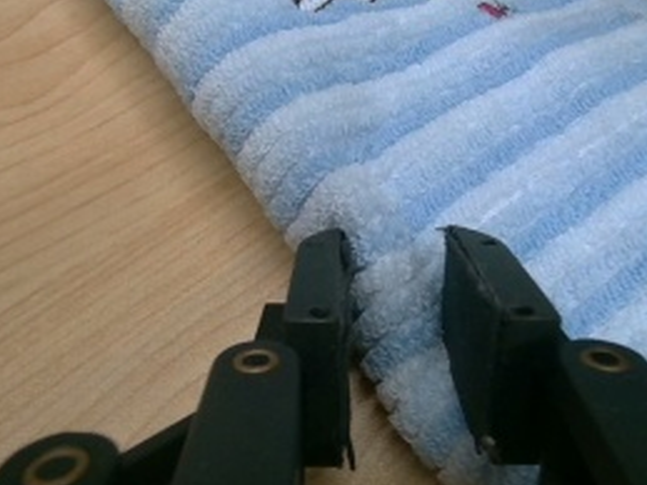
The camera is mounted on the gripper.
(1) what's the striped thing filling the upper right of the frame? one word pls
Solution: Towel
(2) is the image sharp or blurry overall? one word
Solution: Blurry
(3) In this image, is the towel at 560,106 over 10 inches away from the camera?
Solution: No.
(4) What is the depth value of pixel 370,23? I need it in inches. Roughly is fine.
Solution: Around 5 inches.
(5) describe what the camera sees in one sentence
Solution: A black two-fingered gripper is positioned at the edge of a light blue striped towel lying on a light wood-grain surface.
